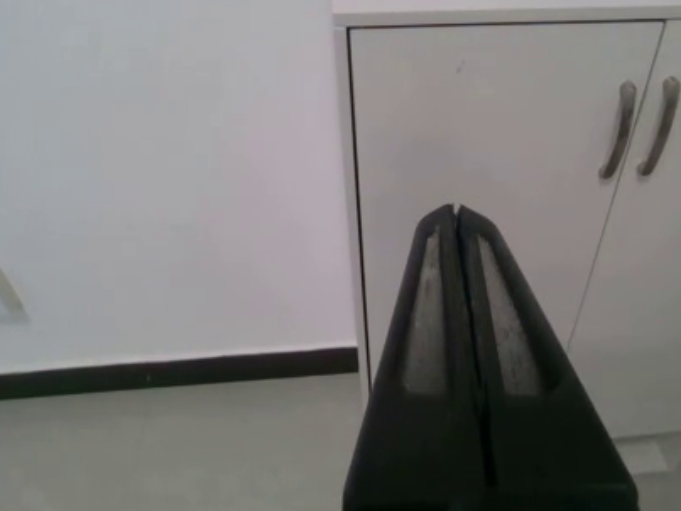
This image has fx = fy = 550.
> Tell me the distance between the camera and the point at x=115, y=269.
(A) 1914 millimeters (B) 918 millimeters (C) 1325 millimeters
(B)
> how far away is the point at x=316, y=378 from the camera in this shot
(A) 3570 millimeters (B) 1967 millimeters (C) 597 millimeters (D) 1083 millimeters
(D)
> Estimate the distance between the camera and the point at x=169, y=34.
(A) 1984 millimeters (B) 1163 millimeters (C) 682 millimeters (D) 3383 millimeters
(C)
